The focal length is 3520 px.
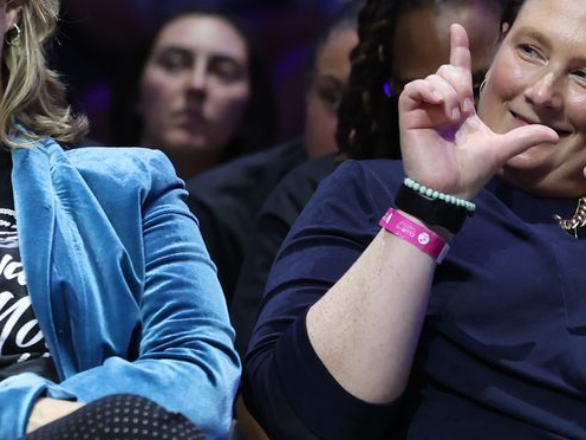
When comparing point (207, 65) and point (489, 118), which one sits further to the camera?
point (207, 65)

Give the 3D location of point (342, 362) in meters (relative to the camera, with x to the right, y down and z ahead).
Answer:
(0.06, 0.16, 4.06)

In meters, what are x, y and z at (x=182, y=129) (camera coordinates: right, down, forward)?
(-0.25, -0.20, 7.92)

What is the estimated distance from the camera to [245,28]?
26.9 feet

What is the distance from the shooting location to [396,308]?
4025 millimetres

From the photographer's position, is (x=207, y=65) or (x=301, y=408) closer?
(x=301, y=408)

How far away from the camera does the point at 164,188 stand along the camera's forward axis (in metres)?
4.73

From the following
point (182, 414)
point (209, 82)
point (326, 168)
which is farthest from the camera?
point (209, 82)

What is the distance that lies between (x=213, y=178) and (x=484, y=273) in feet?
8.08

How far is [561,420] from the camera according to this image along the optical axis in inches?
164

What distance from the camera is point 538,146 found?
4468 millimetres

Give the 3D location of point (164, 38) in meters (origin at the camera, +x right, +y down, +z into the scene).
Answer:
(-0.30, -0.42, 8.16)

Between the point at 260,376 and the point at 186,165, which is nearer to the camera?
the point at 260,376

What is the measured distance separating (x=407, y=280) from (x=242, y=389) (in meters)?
0.41

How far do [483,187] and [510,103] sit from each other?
201 millimetres

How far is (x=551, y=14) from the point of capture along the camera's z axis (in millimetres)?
4511

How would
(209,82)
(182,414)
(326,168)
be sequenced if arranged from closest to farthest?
1. (182,414)
2. (326,168)
3. (209,82)

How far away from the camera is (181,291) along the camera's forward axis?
4480 mm

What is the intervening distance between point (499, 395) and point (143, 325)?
547mm

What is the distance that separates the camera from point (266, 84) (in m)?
8.15

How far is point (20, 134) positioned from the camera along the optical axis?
478 cm

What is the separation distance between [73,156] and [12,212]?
0.18m

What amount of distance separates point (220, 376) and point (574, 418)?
0.45m
